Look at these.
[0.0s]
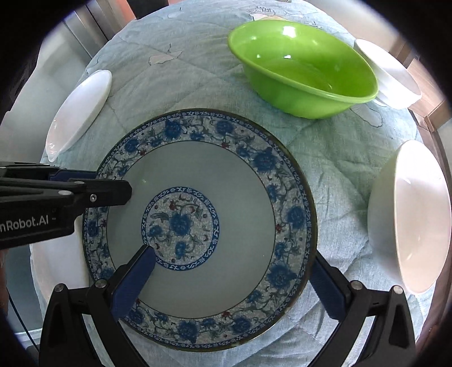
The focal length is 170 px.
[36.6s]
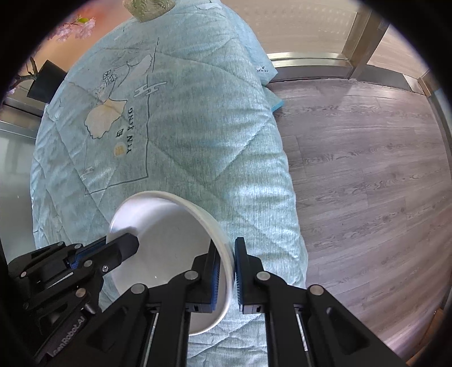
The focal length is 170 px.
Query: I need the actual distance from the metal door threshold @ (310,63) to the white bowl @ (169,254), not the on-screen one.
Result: Just about 797 millimetres.
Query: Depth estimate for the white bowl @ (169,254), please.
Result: Roughly 114 millimetres from the viewpoint.
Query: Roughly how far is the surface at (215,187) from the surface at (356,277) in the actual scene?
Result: They're about 743 millimetres apart.
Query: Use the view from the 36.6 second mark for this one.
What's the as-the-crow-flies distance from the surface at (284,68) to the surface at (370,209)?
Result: Around 662 millimetres, point to point.
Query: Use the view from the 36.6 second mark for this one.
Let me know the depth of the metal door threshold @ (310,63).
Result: Approximately 501 millimetres.
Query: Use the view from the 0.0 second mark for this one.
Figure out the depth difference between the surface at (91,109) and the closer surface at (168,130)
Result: It's 44 millimetres farther away.
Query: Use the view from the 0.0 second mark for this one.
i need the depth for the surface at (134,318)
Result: Depth: 93 millimetres.
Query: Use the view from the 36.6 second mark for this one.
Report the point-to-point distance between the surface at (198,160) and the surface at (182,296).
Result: They're about 113 millimetres apart.
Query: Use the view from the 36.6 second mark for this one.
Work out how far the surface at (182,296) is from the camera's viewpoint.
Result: Its depth is about 57 millimetres.
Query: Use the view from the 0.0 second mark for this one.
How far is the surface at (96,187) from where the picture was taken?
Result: Somewhere near 91 millimetres.
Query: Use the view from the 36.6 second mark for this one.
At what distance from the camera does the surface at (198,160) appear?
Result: Depth: 146 millimetres.
